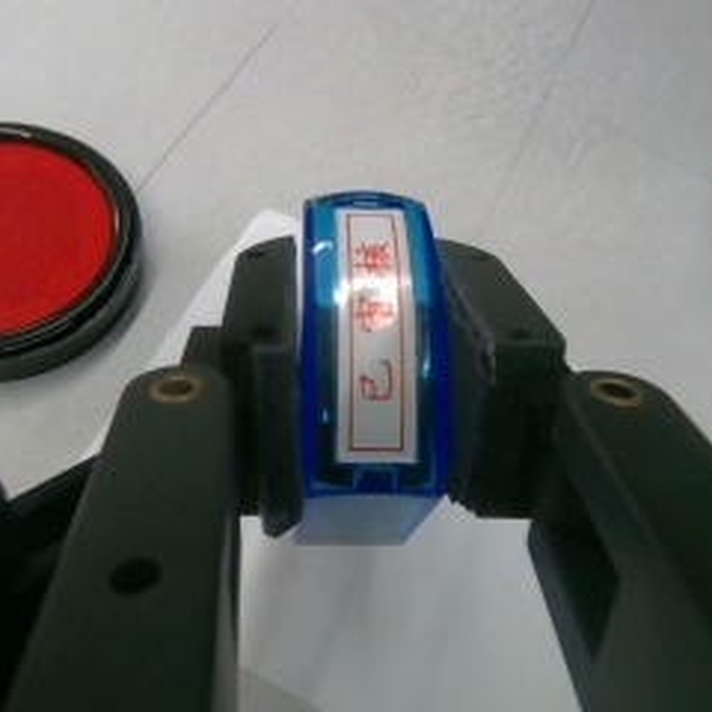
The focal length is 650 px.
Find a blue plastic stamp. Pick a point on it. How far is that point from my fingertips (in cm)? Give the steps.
Where the fingertips would meet: pixel (345, 328), depth ≈ 10.8 cm
Blue plastic stamp: pixel (372, 321), depth ≈ 8.3 cm
Forward = object depth - fingertip depth = 8.3 - 10.8 = -2.5 cm
Right of the fingertips ≈ 0.2 cm
Down from the fingertips ≈ 0.0 cm
Total distance = sqrt(forward^2 + right^2 + down^2) = sqrt((-2.5)^2 + 0.2^2 + 0.0^2) = 2.5 cm
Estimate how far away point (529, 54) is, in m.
0.227
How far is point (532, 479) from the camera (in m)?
0.086
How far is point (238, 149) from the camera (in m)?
0.191
